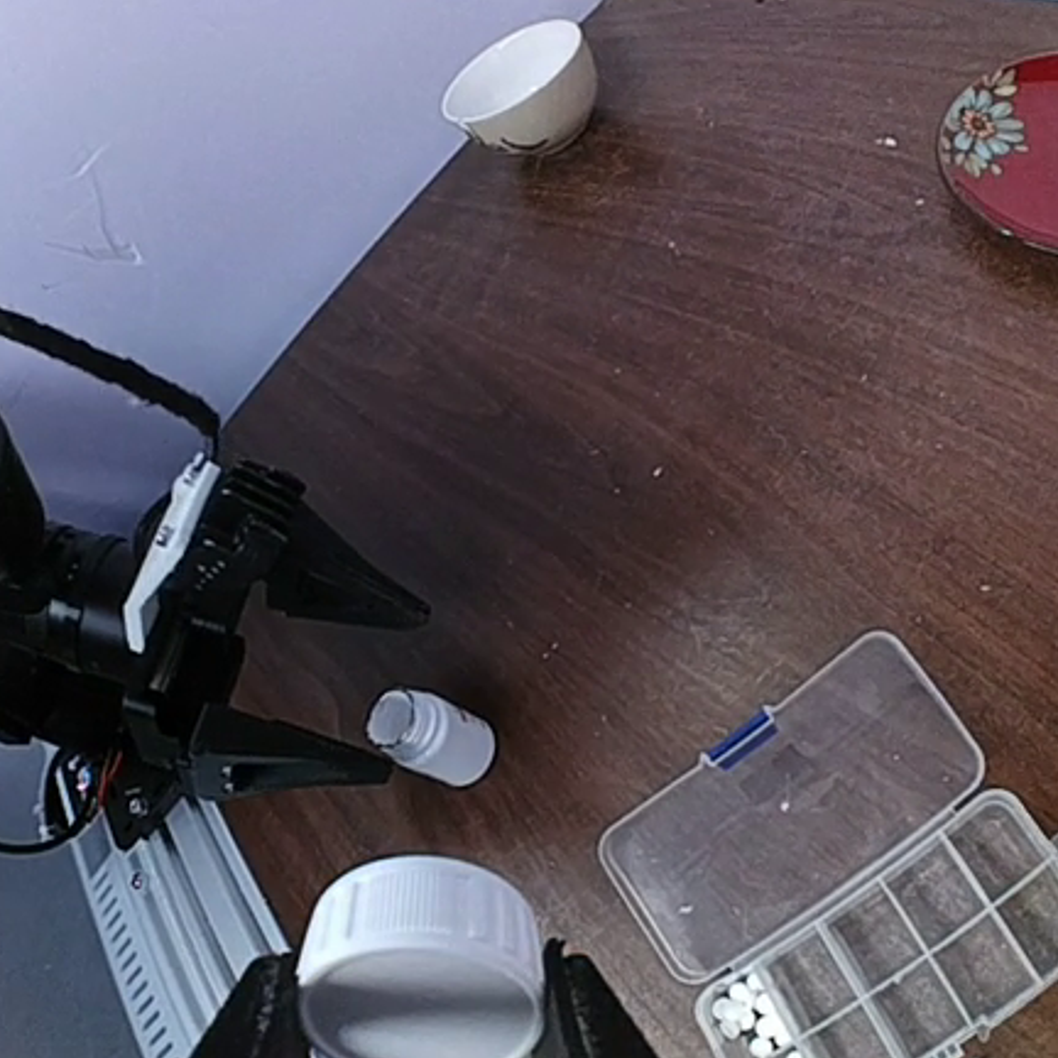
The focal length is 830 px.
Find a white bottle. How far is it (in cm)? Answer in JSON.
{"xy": [427, 733], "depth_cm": 32.8}
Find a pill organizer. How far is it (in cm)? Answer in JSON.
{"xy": [833, 863], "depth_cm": 24.8}
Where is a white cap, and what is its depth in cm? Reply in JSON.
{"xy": [422, 966], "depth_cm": 7.9}
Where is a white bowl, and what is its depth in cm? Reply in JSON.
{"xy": [525, 121], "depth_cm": 50.1}
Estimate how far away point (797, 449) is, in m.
0.33
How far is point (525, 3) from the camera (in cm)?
65.3
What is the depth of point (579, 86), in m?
0.49
